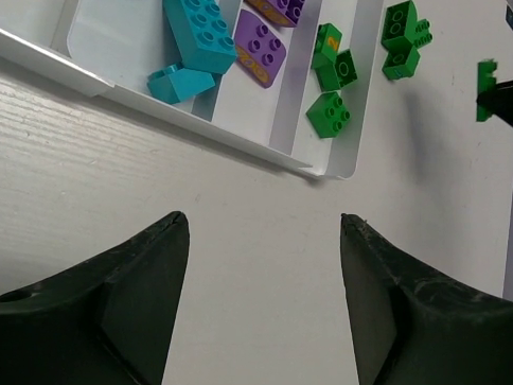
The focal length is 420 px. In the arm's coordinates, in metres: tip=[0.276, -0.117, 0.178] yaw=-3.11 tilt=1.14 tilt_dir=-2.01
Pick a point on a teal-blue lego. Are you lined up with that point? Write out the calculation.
Teal-blue lego: pixel (199, 29)
Spot straight below the gripper: (92, 211)
Offset right in the image ≈ 0.046 m
Offset up in the image ≈ 0.120 m
Image right, in the arm's axes = (cos(yaw), sin(yaw)) = (cos(-3.11), sin(-3.11)) = (-1.000, -0.032)
Image up, in the arm's axes = (-sin(yaw), cos(yaw)) = (0.032, -1.000)
Move = offset right * image right + offset up * image up = 0.046 * (-1.000, -0.032) + 0.120 * (0.032, -1.000) = (-0.042, -0.121) m
New position = tip + move = (0.276, -0.117) + (-0.042, -0.121) = (0.234, -0.238) m
Distance to move = sqrt((-0.042)^2 + (-0.121)^2) = 0.128 m
Lined up (within 0.02 m)? 0.128 >= 0.02, so no
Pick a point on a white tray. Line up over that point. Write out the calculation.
White tray: pixel (42, 6)
Spot straight below the gripper: (92, 211)
Offset right in the image ≈ -0.036 m
Offset up in the image ≈ 0.123 m
Image right, in the arm's axes = (cos(yaw), sin(yaw)) = (cos(-3.11), sin(-3.11)) = (-1.000, -0.032)
Image up, in the arm's axes = (-sin(yaw), cos(yaw)) = (0.032, -1.000)
Move = offset right * image right + offset up * image up = -0.036 * (-1.000, -0.032) + 0.123 * (0.032, -1.000) = (0.040, -0.122) m
New position = tip + move = (0.276, -0.117) + (0.040, -0.122) = (0.316, -0.239) m
Distance to move = sqrt(0.040^2 + (-0.122)^2) = 0.128 m
Lined up to begin with (within 0.02 m)? 0.128 >= 0.02, so no
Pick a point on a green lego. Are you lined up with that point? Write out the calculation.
Green lego: pixel (330, 116)
Spot straight below the gripper: (92, 211)
Offset right in the image ≈ 0.198 m
Offset up in the image ≈ 0.086 m
Image right, in the arm's axes = (cos(yaw), sin(yaw)) = (cos(-3.11), sin(-3.11)) = (-1.000, -0.032)
Image up, in the arm's axes = (-sin(yaw), cos(yaw)) = (0.032, -1.000)
Move = offset right * image right + offset up * image up = 0.198 * (-1.000, -0.032) + 0.086 * (0.032, -1.000) = (-0.195, -0.092) m
New position = tip + move = (0.276, -0.117) + (-0.195, -0.092) = (0.081, -0.209) m
Distance to move = sqrt((-0.195)^2 + (-0.092)^2) = 0.216 m
Lined up (within 0.02 m)? 0.216 >= 0.02, so no
